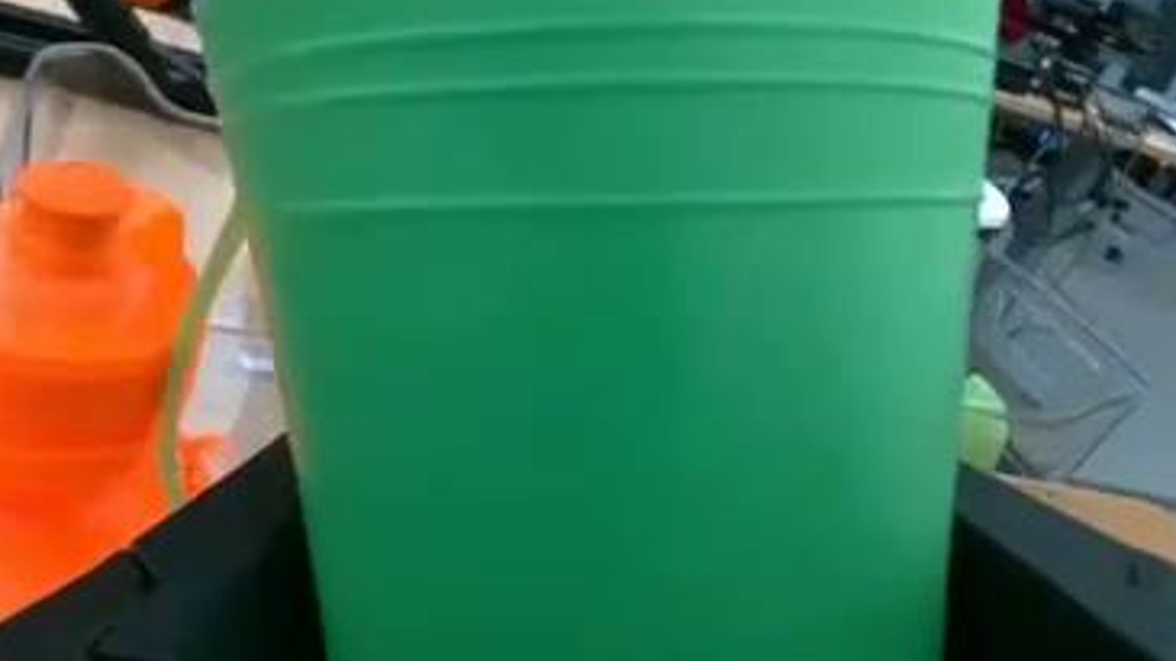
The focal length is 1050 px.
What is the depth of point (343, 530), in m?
0.075
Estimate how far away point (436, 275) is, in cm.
6.6
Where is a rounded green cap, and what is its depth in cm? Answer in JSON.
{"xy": [613, 182], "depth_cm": 6.3}
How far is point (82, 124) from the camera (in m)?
0.597
